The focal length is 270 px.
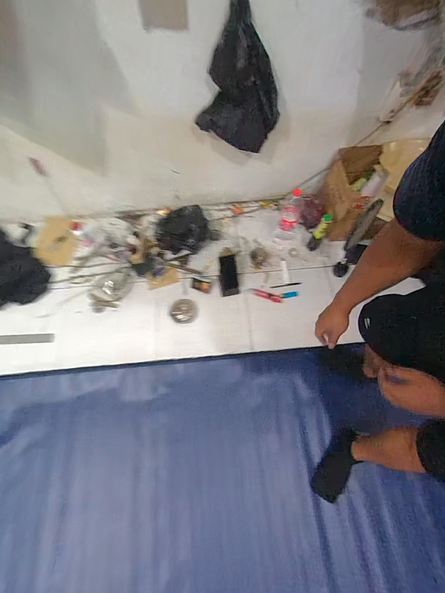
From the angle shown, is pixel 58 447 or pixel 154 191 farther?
pixel 154 191

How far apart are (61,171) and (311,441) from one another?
150.8 centimetres

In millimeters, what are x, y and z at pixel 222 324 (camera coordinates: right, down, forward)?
(-1, 124, 1209)

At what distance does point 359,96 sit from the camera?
1122mm

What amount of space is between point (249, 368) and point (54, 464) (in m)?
0.817

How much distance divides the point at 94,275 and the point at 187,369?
62.7cm

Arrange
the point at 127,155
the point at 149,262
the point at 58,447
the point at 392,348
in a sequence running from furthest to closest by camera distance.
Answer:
the point at 149,262 > the point at 127,155 > the point at 58,447 > the point at 392,348

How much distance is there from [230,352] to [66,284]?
0.812 m

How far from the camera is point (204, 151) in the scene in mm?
1173

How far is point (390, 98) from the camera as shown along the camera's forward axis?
1.032 m

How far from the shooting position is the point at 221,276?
1229 mm

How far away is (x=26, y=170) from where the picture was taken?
1126mm

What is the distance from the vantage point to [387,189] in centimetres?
110.5

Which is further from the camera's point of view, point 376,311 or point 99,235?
point 99,235

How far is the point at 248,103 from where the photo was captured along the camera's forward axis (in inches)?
40.19

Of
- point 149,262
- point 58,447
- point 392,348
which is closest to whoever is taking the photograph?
point 392,348

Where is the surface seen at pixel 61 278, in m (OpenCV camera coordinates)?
(-0.745, -0.083, 1.273)

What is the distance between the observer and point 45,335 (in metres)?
1.171

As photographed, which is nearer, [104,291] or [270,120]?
[270,120]

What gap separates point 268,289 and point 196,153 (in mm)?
668

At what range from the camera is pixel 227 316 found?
1224 millimetres

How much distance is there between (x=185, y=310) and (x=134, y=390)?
38.4 centimetres

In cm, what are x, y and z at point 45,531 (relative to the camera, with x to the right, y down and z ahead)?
(-62.8, 83.6, 97.6)
